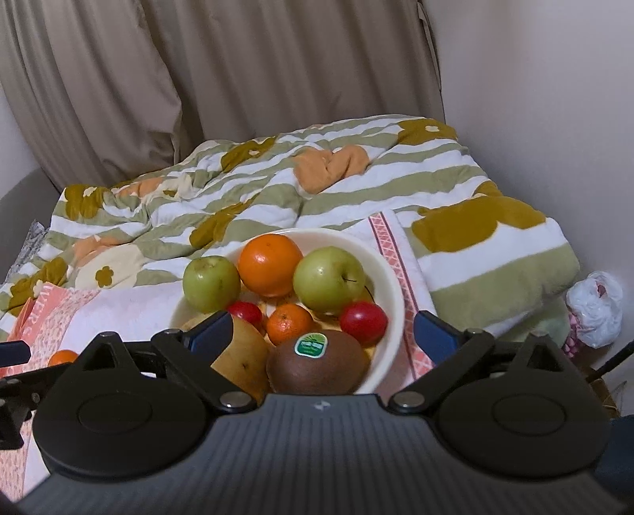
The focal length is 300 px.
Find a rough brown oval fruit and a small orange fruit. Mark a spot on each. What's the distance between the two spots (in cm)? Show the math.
Rough brown oval fruit: pixel (335, 372), depth ≈ 16.5 cm
Small orange fruit: pixel (269, 260), depth ≈ 23.9 cm
Offset in the image plane ≈ 8.2 cm
Depth offset = 23.9 − 16.5 = 7.4 cm
Total distance = √(offset in the image plane² + depth offset²) = √(8.2² + 7.4²) = 11.0 cm
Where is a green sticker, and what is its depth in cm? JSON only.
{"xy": [311, 346], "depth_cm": 17.2}
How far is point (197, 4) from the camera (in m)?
0.847
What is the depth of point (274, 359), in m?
0.175
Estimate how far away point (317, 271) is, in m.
0.213
